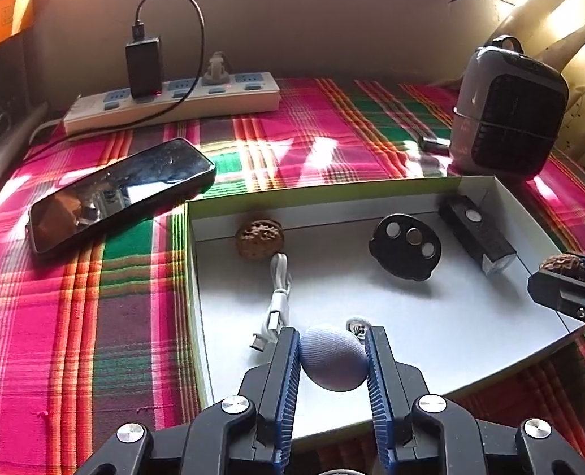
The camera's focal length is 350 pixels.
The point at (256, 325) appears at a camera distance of 18.7 cm.
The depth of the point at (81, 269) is 20.8 cm.
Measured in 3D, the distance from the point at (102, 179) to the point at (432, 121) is 38.8 cm.
